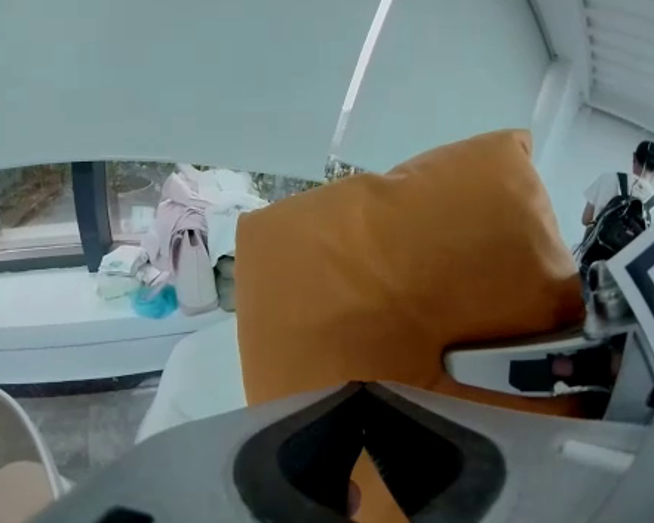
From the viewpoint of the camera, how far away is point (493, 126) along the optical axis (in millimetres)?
1146

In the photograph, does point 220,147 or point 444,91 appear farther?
point 444,91

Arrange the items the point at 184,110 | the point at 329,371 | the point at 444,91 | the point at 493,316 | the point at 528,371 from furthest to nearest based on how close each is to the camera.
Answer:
the point at 444,91 > the point at 184,110 > the point at 329,371 > the point at 493,316 > the point at 528,371

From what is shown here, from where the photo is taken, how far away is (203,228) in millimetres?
617

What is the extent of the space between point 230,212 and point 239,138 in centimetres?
24.5

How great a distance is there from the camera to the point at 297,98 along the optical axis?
0.664m

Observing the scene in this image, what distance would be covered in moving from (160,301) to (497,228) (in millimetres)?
828

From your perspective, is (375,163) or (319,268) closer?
(319,268)

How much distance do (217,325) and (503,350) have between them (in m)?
0.703

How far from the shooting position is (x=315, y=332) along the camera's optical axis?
6.16 inches

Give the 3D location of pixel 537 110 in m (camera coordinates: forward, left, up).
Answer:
(1.277, -1.835, 1.441)

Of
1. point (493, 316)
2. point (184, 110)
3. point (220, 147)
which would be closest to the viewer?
point (493, 316)

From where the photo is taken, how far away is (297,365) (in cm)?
16.0

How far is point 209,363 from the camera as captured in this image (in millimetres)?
535

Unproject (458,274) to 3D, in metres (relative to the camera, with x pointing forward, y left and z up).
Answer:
(0.128, -0.085, -0.008)

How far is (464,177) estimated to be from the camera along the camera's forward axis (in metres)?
0.130

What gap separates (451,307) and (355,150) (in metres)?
0.881

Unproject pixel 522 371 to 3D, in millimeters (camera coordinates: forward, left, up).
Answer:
(83, -102, -58)

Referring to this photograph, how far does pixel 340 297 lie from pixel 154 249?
0.720 metres

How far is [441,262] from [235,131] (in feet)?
2.454

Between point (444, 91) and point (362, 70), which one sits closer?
point (362, 70)

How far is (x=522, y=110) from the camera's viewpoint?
3.932ft

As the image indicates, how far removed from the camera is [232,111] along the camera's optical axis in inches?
23.79
